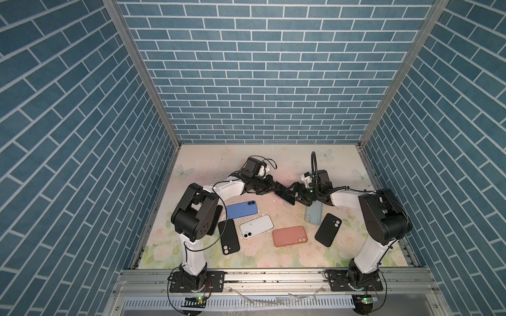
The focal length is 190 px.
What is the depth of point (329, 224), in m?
0.91
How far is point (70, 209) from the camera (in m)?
0.57
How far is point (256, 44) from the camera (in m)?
0.82
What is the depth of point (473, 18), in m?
0.63
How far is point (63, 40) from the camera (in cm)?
55.2
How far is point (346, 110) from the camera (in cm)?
109.0
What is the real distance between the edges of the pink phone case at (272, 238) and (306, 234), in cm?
15.5
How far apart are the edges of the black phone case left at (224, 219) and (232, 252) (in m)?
0.15
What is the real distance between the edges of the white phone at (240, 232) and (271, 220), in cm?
15.3
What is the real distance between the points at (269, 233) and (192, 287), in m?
0.36
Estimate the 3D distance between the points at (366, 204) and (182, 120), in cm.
103.4
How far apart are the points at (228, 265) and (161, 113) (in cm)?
84.7
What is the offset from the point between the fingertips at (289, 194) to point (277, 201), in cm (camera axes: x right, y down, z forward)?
-6.0, 3.5, 2.0
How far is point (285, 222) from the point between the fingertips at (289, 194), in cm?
13.3
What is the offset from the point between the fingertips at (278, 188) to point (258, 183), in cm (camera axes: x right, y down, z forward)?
-9.4, -3.7, -10.4
